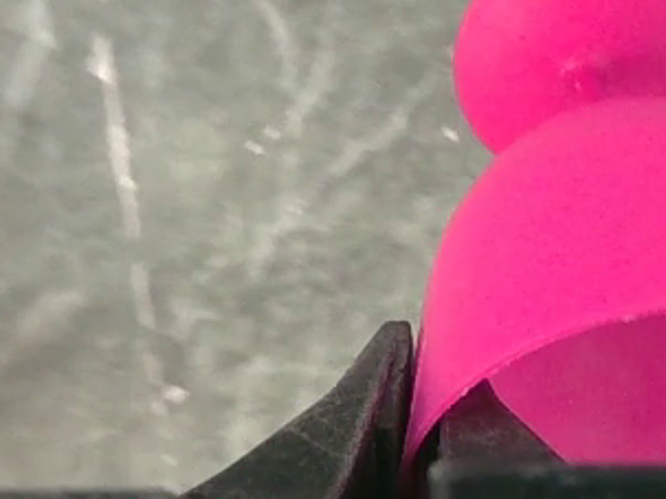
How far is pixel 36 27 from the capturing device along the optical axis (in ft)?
1.474

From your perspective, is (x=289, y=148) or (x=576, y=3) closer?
(x=576, y=3)

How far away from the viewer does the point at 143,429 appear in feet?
1.396

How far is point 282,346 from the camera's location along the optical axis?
0.400 meters

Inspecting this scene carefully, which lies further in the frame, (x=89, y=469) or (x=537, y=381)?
(x=89, y=469)

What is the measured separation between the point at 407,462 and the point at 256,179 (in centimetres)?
32.6

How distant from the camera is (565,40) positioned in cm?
22.0

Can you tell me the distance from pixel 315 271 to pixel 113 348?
110 millimetres

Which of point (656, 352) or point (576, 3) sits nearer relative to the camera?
point (656, 352)

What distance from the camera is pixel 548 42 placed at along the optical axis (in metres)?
0.222

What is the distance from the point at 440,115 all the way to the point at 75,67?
7.31 inches

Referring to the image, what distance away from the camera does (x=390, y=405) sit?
106 millimetres

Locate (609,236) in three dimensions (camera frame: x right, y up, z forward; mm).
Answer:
(33, 2, 100)

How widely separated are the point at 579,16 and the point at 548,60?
0.014 meters

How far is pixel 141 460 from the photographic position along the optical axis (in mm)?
426

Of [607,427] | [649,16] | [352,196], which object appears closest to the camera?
[607,427]

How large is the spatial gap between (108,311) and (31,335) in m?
0.045

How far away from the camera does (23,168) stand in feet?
1.480

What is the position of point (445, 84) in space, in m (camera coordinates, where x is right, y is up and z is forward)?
(0.049, 0.072, 0.374)

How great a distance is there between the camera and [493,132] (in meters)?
0.242

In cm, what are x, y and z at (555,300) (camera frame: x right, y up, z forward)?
(2.5, -0.6, 9.4)

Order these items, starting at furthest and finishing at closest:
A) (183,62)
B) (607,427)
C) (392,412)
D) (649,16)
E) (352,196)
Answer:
1. (183,62)
2. (352,196)
3. (649,16)
4. (607,427)
5. (392,412)

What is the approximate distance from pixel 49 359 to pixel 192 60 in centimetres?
16.2
